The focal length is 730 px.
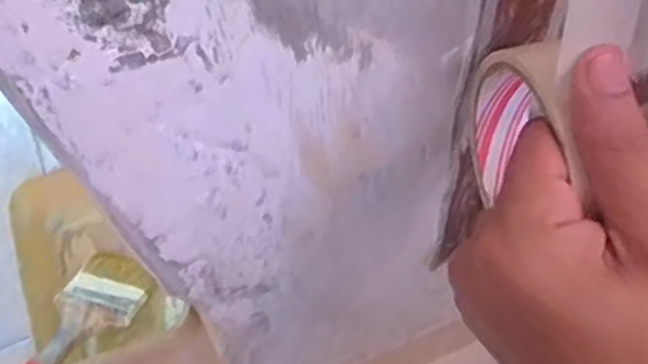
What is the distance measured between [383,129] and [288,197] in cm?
5.3

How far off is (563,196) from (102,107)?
0.146 metres

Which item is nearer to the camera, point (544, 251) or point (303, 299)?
point (544, 251)

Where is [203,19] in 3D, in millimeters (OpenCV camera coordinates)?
(-35, -48, 216)

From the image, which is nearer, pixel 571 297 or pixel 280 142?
pixel 571 297

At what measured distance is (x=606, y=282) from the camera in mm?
214

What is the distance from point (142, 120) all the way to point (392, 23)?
0.299ft

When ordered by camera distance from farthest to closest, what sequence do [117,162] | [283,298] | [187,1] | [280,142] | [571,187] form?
[283,298], [280,142], [117,162], [571,187], [187,1]

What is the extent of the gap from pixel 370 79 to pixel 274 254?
0.130m

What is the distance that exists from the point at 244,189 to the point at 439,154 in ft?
0.353

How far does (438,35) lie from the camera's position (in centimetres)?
27.0

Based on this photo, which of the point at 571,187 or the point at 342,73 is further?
the point at 342,73

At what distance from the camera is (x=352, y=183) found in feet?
1.125

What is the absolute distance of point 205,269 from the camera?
0.355 m

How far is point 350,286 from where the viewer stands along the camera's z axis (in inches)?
18.22

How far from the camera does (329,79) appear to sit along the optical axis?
0.873ft

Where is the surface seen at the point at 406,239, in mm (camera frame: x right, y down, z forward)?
(49, 35, 433)

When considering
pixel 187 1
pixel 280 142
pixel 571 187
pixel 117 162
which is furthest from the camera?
pixel 280 142

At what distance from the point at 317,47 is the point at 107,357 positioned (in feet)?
1.822

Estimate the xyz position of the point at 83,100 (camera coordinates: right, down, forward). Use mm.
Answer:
(-72, -25, 223)

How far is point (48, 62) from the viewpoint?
20.6 centimetres

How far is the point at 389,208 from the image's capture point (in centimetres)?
38.8

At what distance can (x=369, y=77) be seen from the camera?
0.899 feet
